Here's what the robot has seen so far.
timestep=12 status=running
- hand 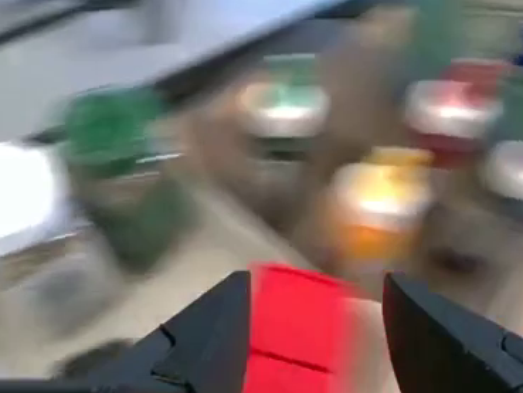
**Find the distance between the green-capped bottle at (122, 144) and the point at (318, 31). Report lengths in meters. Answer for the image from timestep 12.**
0.261 m.

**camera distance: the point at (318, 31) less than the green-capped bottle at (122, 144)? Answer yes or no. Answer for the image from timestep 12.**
No.

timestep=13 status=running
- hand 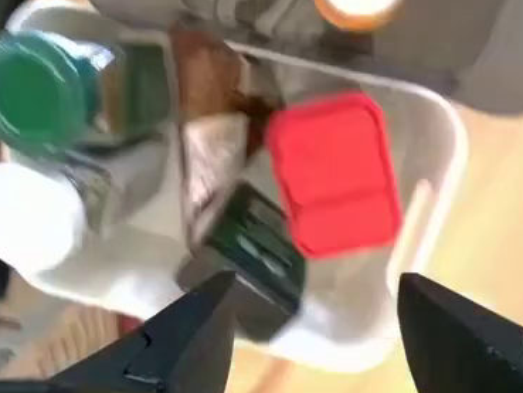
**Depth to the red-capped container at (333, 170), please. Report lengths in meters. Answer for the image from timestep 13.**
0.186 m.

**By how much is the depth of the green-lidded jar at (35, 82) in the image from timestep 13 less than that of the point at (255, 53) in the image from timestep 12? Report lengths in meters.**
0.203 m.

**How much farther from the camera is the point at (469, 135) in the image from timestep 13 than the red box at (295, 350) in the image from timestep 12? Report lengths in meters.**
0.081 m.

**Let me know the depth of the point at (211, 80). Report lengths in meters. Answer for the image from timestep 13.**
0.184 m.

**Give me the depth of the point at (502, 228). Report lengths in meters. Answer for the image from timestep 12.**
0.246 m.

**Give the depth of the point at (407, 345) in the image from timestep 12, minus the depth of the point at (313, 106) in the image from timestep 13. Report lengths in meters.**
-0.094 m.

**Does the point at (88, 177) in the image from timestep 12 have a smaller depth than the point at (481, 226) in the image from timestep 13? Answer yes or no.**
Yes.

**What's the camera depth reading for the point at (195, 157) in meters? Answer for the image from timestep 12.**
0.320 m.

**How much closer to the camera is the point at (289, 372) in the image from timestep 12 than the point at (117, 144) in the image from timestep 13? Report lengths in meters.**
0.052 m.

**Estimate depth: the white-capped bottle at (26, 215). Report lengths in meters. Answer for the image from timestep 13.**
0.185 m.

